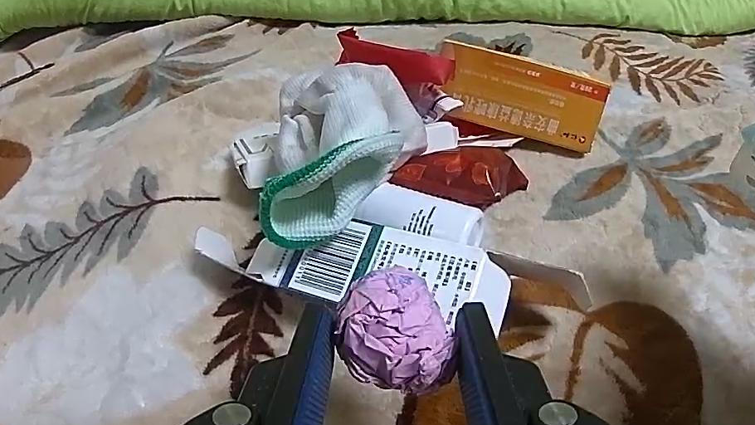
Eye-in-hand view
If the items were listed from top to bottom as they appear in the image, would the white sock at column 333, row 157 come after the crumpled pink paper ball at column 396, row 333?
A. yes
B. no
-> B. no
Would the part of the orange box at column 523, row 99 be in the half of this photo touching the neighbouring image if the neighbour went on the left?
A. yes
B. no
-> B. no
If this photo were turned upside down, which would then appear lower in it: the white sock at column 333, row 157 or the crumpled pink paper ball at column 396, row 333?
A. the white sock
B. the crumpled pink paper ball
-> A. the white sock
